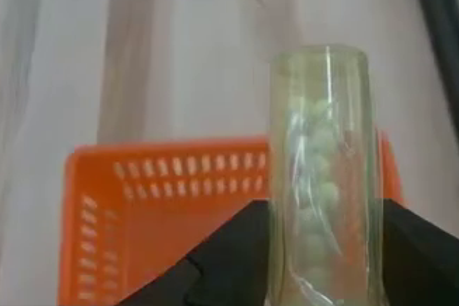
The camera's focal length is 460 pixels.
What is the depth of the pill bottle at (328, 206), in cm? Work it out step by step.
Physical size ≈ 2.5 cm
Edge pixels: (270, 206), (382, 206)
Size in pixels = 382 - 270 = 112 px
Distance = focal length · physical size / size in pixels = 460 · 2.5 / 112 = 10.3 cm
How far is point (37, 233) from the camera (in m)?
0.243
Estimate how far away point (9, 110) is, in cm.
27.0
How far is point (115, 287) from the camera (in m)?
0.227
